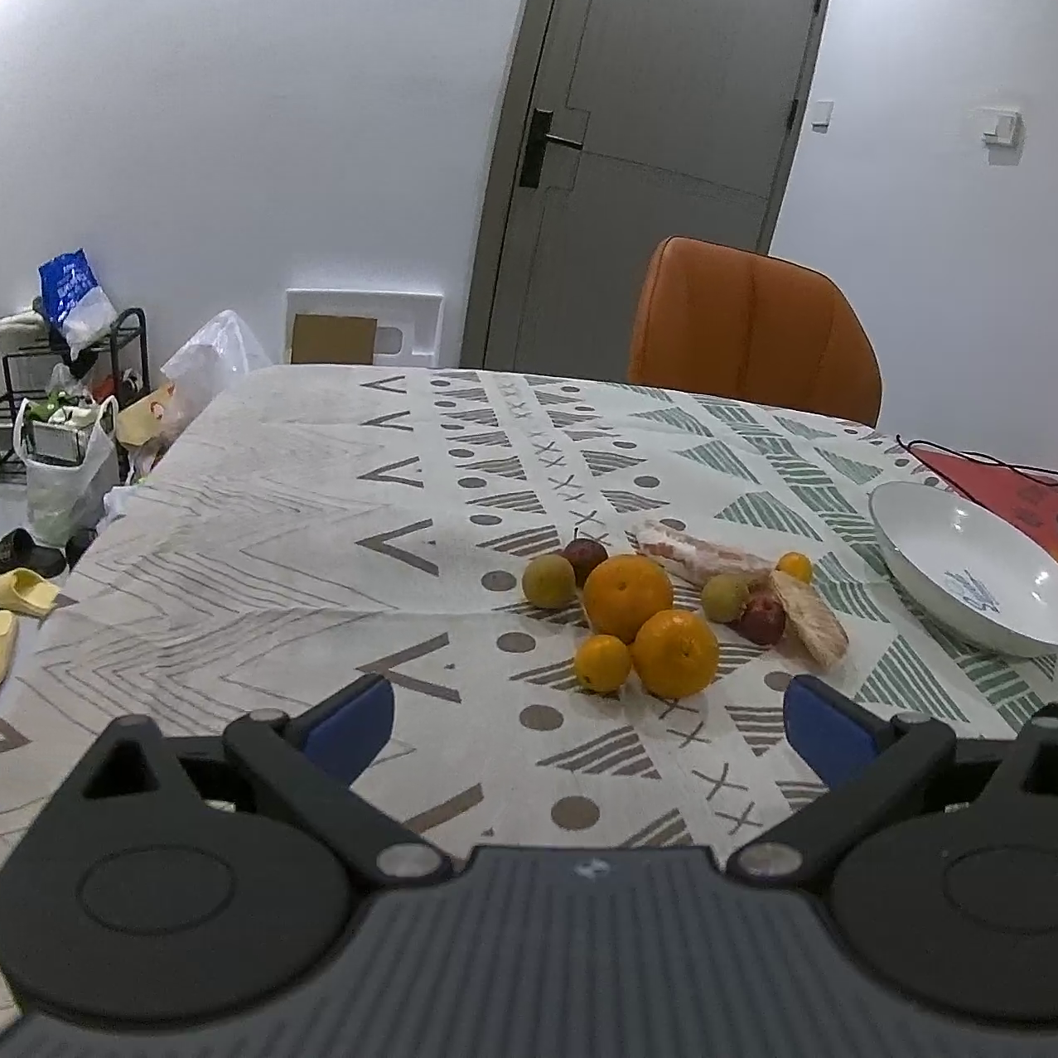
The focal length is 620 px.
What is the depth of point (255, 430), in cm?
38.6
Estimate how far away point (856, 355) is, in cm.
88.8
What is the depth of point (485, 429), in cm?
44.9
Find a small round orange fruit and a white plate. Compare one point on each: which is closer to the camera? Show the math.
Small round orange fruit: pixel (678, 644), depth ≈ 25.1 cm
White plate: pixel (963, 562), depth ≈ 42.4 cm
Compare the depths: 25.1 < 42.4
Answer: small round orange fruit
